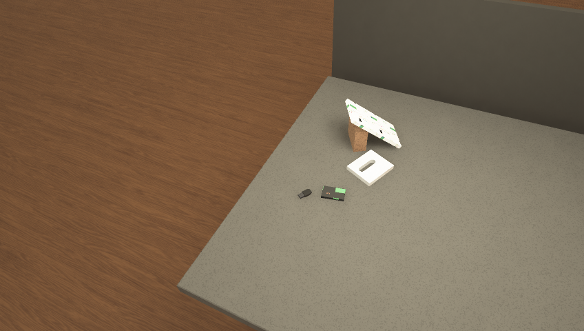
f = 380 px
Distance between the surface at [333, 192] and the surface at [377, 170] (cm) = 12.6
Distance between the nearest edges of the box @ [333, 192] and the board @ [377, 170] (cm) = 5.1
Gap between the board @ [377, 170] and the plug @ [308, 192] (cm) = 11.5
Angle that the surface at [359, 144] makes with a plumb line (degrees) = 0
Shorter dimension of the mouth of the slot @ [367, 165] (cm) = 1.5
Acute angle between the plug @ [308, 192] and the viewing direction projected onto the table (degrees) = 63
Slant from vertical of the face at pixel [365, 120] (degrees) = 52
